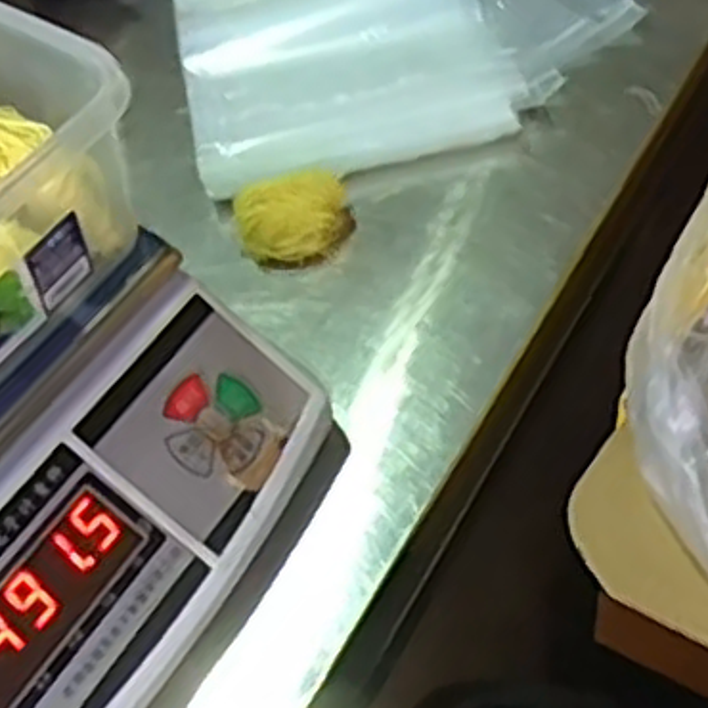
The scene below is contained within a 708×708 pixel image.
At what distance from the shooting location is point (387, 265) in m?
0.66

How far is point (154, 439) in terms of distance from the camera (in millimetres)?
518

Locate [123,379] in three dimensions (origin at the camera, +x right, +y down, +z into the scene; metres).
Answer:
(-0.104, 0.011, 0.517)

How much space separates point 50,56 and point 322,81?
294mm

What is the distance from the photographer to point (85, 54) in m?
0.47

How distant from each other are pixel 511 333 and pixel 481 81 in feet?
0.65

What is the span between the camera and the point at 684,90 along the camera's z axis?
2.342 feet

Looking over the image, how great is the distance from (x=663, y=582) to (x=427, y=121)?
36.1 centimetres

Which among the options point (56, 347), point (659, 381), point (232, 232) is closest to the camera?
point (659, 381)

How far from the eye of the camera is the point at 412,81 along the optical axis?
0.74 m

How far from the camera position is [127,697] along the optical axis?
1.632 ft

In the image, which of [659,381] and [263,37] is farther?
[263,37]

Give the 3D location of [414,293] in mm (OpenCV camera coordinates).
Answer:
(35, -35, 645)

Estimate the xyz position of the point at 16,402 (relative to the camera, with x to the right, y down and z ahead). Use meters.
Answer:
(-0.145, 0.021, 0.494)

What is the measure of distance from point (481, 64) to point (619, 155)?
0.11 meters

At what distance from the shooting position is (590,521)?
0.47 m

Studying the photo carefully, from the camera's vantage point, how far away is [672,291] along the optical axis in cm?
48.3

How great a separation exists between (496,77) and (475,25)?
2.76 inches

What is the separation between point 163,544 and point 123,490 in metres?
0.03

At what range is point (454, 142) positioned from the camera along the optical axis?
0.69 metres

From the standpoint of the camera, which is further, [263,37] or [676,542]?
[263,37]

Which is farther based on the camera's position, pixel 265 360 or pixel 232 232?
pixel 232 232

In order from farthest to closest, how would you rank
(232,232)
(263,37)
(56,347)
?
1. (263,37)
2. (232,232)
3. (56,347)
